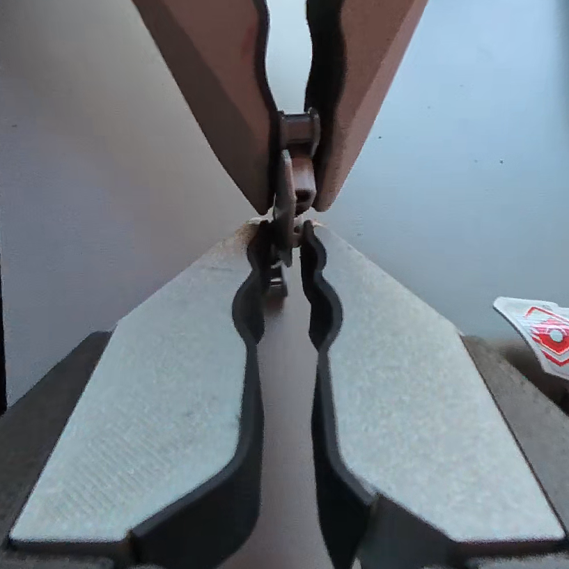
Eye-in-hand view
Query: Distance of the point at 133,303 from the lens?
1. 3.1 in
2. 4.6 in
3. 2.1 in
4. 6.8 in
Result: 4
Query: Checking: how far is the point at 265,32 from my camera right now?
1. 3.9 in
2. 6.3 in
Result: 1
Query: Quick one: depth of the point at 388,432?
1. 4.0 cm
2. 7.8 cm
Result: 2
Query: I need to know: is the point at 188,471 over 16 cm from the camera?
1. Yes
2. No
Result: 2
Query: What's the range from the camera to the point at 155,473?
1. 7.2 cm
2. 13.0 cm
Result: 1
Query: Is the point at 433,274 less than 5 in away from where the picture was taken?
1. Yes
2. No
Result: 2
